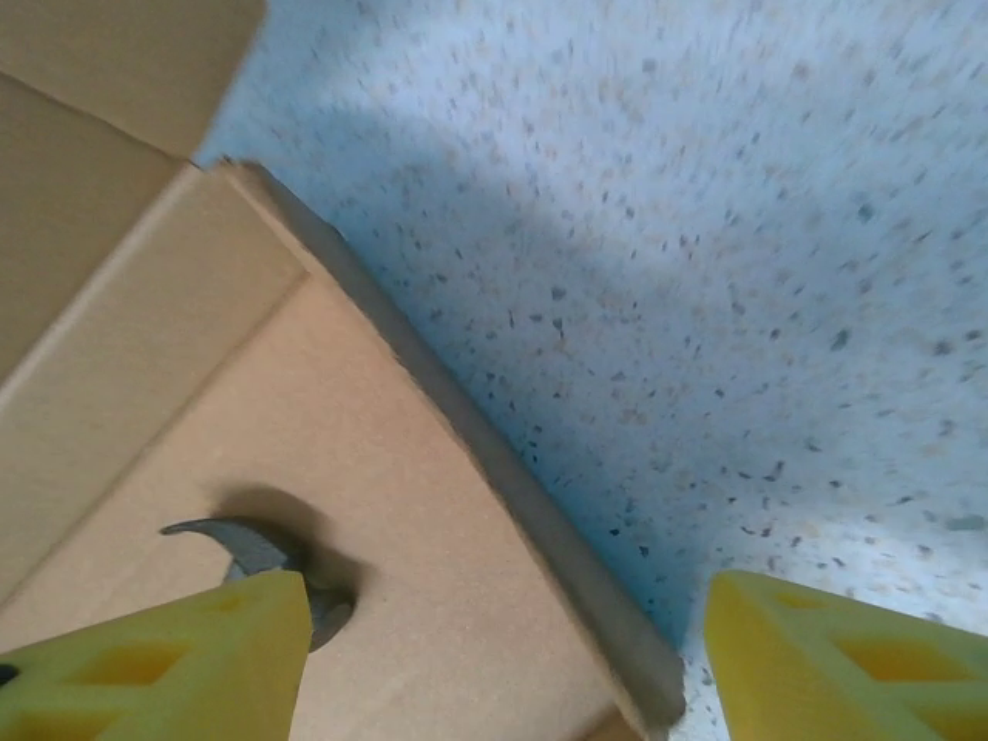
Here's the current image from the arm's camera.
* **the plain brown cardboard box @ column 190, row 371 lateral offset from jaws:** left by 0.105 m
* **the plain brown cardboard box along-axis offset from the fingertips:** 0.115 m
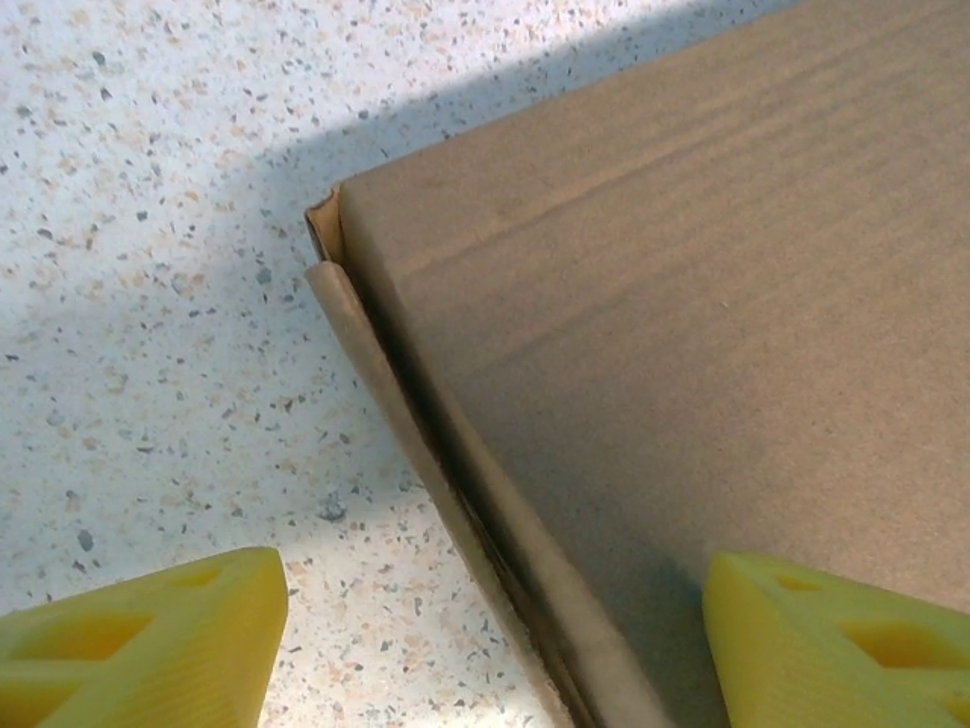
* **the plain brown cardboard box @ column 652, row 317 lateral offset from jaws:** right by 0.033 m
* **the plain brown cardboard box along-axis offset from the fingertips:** 0.049 m
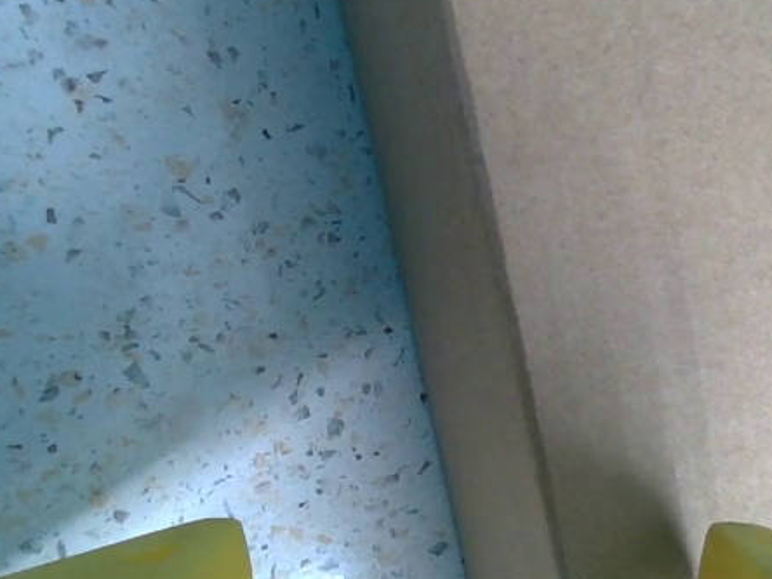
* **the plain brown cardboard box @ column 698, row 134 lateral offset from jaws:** right by 0.032 m
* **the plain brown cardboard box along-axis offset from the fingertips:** 0.033 m
